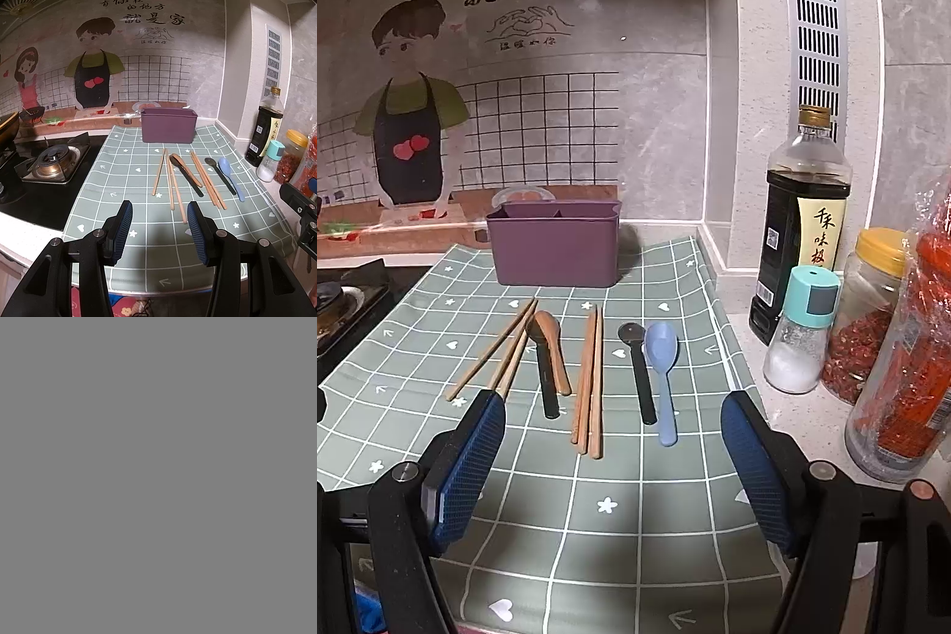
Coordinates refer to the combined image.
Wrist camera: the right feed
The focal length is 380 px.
[request] Need depth of the holder at (x=554, y=252) from the camera.
[reply] 51.7 cm
[request] In this image, is the holder at (x=554, y=252) narrower than 10 cm?
[reply] no
[request] Find the distance between the soy sauce bottle at (x=801, y=230) and the camera.
[reply] 33.4 cm
